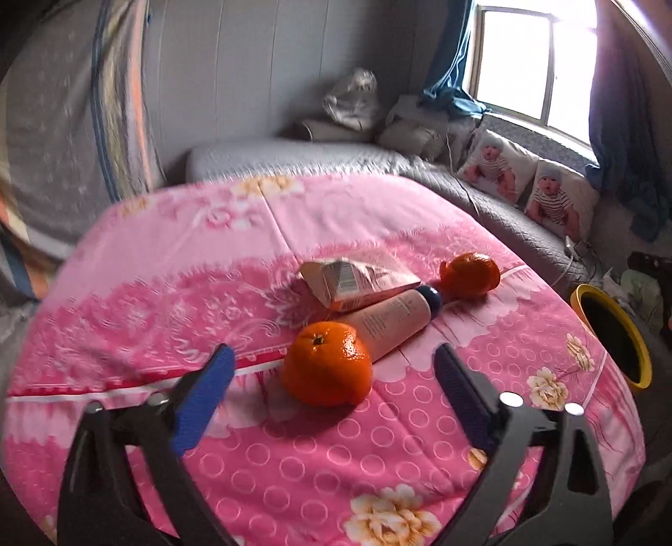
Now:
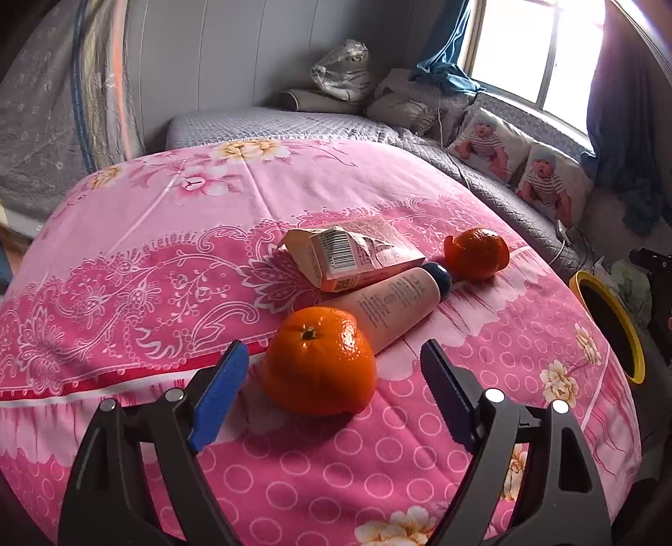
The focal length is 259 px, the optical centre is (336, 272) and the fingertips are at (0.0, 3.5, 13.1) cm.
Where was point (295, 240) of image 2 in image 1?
[309, 269]
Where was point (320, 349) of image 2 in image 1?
[326, 352]
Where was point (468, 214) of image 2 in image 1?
[466, 240]
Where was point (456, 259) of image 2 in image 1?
[450, 281]
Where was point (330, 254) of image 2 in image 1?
[337, 280]
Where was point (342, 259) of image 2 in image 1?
[346, 284]
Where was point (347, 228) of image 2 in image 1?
[352, 258]
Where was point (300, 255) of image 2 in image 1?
[313, 282]
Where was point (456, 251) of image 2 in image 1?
[449, 274]
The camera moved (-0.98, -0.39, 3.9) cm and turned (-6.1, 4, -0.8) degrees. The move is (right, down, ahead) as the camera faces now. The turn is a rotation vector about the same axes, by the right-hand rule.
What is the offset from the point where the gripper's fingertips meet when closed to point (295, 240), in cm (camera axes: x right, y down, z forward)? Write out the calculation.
Match in image 1: (309, 269)
Lens distortion: small
Corrected for the turn = (309, 269) rotated by (6.1, -4, 0.8) degrees = (291, 241)
Disparity in x = 291 − 295 = -4 px, too small to triangulate
Depth by eye ≈ 18.8 cm
Right of the camera = (x − centre x) × depth ÷ focal length = (295 − 336) × 18.8 ÷ 259 = -3.0 cm
Down from the camera = (y − centre y) × depth ÷ focal length = (240 − 272) × 18.8 ÷ 259 = -2.3 cm
Offset = (right, down, depth) − fingertips = (-3.0, -2.3, 18.8) − (0.0, 3.5, 13.1) = (-3.0, -5.8, 5.7) cm
Between the fingers? no
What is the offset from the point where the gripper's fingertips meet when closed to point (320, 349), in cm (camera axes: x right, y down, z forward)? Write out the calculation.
Match in image 1: (326, 352)
Lens distortion: small
Corrected for the turn = (326, 352) rotated by (6.1, -4, 0.8) degrees = (307, 323)
Disparity in y = 323 − 349 = -26 px
Pixels from centre = 323 − 272 = 51 px
Depth = (focal length × move down − pixels from centre × move ahead) ÷ disparity = (259 × (-0.39) − 51 × 3.9) ÷ (-26) = (-101.01 − 198.9) ÷ (-26) = -299.91 ÷ (-26) = 11.5 cm
Right of the camera = (x − centre x) × depth ÷ focal length = (320 − 336) × 11.5 ÷ 259 = -0.7 cm
Down from the camera = (y − centre y) × depth ÷ focal length = (349 − 272) × 11.5 ÷ 259 = 3.4 cm
Offset = (right, down, depth) − fingertips = (-0.7, 3.4, 11.5) − (0.0, 3.5, 13.1) = (-0.7, -0.1, -1.6) cm
Between the fingers? yes
